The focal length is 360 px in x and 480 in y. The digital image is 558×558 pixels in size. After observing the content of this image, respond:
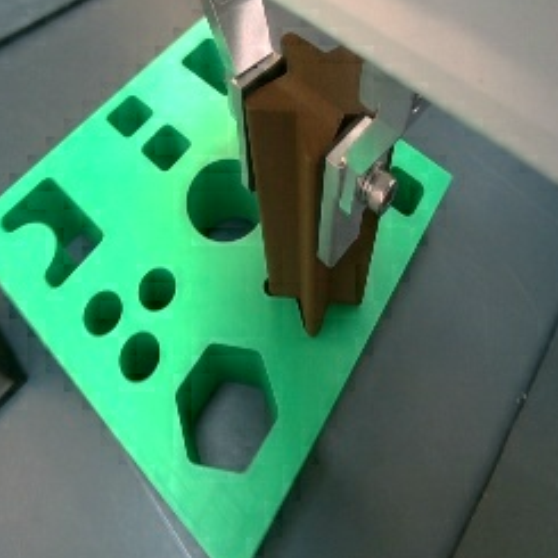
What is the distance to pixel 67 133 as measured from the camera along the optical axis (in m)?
0.32

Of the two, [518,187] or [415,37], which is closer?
[415,37]

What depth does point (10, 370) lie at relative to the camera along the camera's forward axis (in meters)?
0.22

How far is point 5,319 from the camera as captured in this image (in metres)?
0.25

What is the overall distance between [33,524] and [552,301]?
36.8cm

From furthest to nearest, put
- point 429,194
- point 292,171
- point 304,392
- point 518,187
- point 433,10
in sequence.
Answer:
1. point 518,187
2. point 429,194
3. point 304,392
4. point 292,171
5. point 433,10

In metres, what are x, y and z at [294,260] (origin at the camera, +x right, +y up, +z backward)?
(0.008, 0.007, -0.172)

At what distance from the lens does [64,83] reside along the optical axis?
1.134ft

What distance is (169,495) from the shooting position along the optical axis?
0.16m

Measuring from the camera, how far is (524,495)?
202 millimetres

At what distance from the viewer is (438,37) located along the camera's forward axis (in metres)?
0.07

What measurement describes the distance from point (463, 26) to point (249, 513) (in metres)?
0.16

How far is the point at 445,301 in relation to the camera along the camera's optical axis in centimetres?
26.5

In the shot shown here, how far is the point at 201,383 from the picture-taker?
0.21 m

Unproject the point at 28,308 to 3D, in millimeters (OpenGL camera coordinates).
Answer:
(-142, -13, -199)

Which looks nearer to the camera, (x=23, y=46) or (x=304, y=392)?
(x=304, y=392)

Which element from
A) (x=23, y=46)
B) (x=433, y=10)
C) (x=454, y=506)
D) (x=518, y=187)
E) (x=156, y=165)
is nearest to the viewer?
(x=433, y=10)

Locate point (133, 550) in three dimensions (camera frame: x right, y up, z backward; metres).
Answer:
(-0.083, -0.115, -0.198)

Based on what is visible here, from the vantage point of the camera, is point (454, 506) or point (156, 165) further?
point (156, 165)

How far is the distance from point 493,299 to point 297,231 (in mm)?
190

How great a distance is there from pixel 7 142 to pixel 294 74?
0.31 m

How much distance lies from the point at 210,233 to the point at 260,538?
0.18 meters

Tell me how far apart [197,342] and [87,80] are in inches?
10.71
